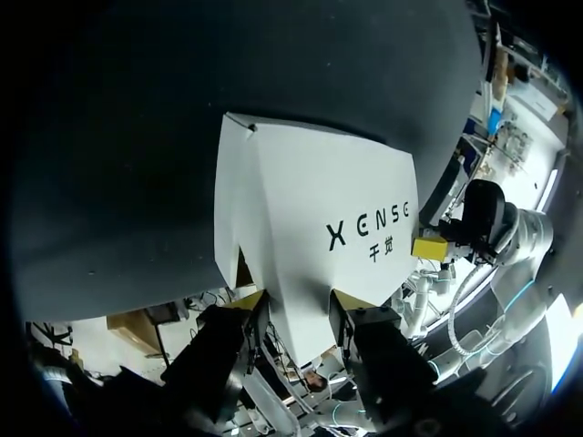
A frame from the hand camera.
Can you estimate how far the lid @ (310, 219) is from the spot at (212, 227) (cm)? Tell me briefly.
9.4 centimeters or so.

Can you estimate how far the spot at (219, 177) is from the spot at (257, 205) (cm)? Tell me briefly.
4.7 centimeters or so.

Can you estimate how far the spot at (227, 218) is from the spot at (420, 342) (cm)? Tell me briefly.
539.3 centimeters or so.

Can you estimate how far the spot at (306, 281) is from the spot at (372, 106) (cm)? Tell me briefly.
18.0 centimeters or so.

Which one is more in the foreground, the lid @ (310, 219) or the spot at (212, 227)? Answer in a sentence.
That would be the lid @ (310, 219).

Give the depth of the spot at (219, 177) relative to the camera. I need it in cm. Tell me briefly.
About 12.0 centimeters.

